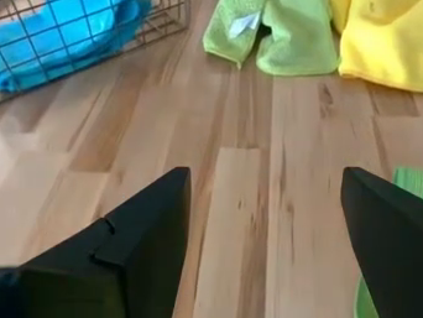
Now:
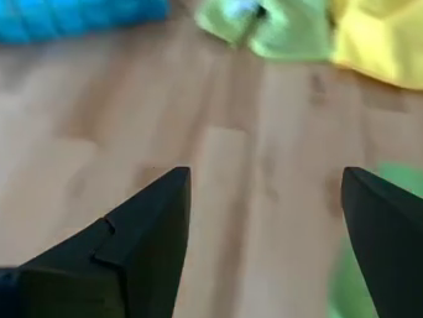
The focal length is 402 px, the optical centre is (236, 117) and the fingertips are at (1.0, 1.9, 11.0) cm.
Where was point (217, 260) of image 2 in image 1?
[242, 283]
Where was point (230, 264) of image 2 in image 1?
[254, 285]
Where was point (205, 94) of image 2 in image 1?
[217, 116]
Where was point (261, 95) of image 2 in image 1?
[272, 112]
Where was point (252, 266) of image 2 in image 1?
[273, 283]
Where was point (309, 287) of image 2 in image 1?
[332, 301]
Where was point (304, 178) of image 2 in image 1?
[320, 192]
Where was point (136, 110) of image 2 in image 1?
[150, 138]
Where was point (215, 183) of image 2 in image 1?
[233, 203]
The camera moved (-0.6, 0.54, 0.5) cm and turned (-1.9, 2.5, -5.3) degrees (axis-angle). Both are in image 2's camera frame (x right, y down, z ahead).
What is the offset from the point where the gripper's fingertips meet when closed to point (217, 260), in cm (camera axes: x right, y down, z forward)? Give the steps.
Match in image 1: (242, 283)
Lens distortion: small
Corrected for the turn = (242, 283) rotated by (1.9, -2.5, 5.3) degrees = (210, 267)
Disparity in x = 210 - 217 = -7 px, too small to triangulate
Depth ~ 25.9 cm
Right of the camera = (x - centre x) * depth / focal length = (217 - 236) * 25.9 / 402 = -1.2 cm
Down from the camera = (y - centre y) * depth / focal length = (260 - 117) * 25.9 / 402 = 9.2 cm
Offset = (right, down, depth) - fingertips = (-1.2, 9.2, 25.9) - (1.0, 1.9, 11.0) = (-2.2, 7.3, 14.9) cm
Between the fingers? no
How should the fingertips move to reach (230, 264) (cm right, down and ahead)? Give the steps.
Match in image 1: (254, 285)
Lens distortion: small
Corrected for the turn = (254, 285) rotated by (1.9, -2.5, 5.3) degrees = (222, 270)
Disparity in x = 222 - 230 = -8 px, too small to triangulate
Depth ~ 25.7 cm
Right of the camera = (x - centre x) * depth / focal length = (230 - 236) * 25.7 / 402 = -0.4 cm
Down from the camera = (y - centre y) * depth / focal length = (264 - 117) * 25.7 / 402 = 9.4 cm
Offset = (right, down, depth) - fingertips = (-0.4, 9.4, 25.7) - (1.0, 1.9, 11.0) = (-1.4, 7.5, 14.7) cm
Between the fingers? no
